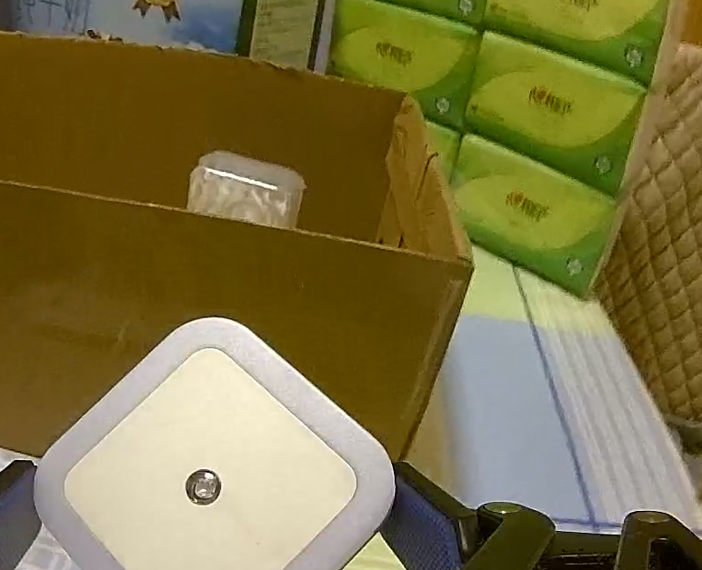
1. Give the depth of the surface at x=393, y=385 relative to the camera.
Maybe 231 mm.
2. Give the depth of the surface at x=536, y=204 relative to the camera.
Maybe 491 mm.
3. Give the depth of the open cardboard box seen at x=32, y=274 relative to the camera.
Maybe 207 mm.
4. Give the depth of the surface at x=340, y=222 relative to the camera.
Maybe 427 mm.
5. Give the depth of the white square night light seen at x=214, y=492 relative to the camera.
Maybe 119 mm.
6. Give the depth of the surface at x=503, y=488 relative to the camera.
Maybe 313 mm.
